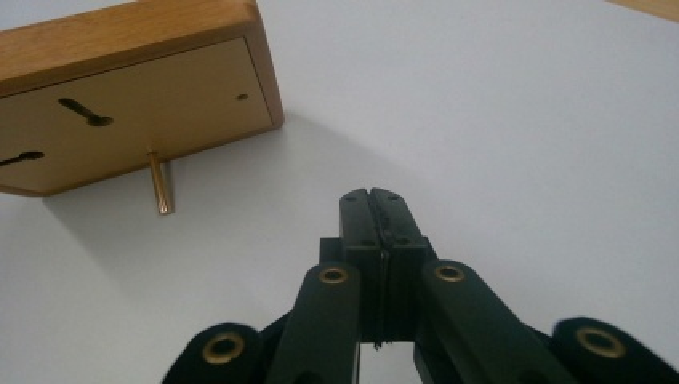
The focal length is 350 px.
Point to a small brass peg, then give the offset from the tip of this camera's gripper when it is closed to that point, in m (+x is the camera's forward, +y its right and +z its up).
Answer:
[160,184], offset (0.109, -0.122, 0.011)

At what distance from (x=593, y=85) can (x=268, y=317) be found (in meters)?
0.278

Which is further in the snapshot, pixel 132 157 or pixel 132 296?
pixel 132 157

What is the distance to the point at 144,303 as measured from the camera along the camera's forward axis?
0.187 metres

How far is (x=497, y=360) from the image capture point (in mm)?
48

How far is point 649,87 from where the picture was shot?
252 mm

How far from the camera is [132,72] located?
150 millimetres

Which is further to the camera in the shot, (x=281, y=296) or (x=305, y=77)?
(x=305, y=77)

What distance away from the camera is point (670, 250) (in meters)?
0.187

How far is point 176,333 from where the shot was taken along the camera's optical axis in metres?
0.178

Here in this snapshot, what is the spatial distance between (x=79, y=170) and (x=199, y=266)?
0.098 metres

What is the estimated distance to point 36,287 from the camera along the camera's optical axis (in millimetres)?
195

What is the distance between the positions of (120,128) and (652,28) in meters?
0.405

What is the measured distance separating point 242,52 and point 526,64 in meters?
0.224

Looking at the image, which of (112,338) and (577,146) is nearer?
(112,338)

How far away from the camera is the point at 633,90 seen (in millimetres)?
251

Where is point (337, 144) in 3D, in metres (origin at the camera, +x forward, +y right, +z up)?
(0.238, -0.001, 0.032)

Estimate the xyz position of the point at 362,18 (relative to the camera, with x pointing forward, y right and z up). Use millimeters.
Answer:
(317, 22, 158)
